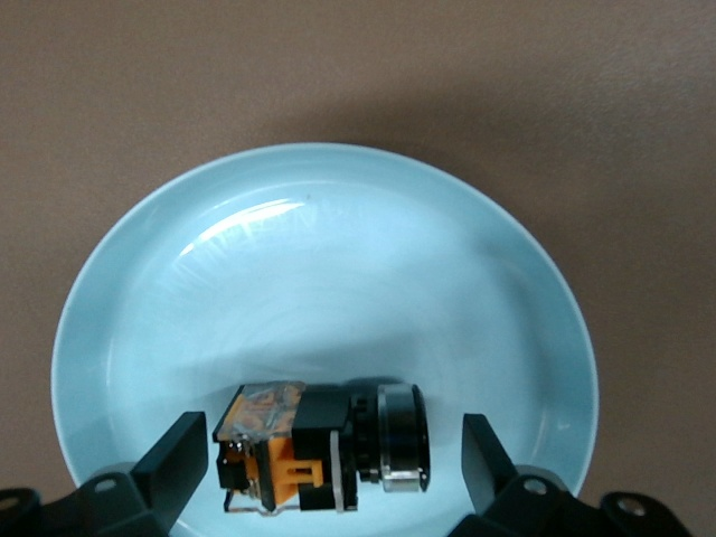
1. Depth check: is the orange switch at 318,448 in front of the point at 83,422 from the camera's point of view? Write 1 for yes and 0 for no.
1
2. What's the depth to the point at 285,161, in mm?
about 132 millimetres
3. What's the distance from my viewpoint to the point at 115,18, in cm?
about 13.9 centimetres
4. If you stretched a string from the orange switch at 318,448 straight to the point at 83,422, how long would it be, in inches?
about 3.6 inches
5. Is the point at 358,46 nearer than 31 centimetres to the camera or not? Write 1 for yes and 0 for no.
1
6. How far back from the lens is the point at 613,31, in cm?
about 13.5 centimetres
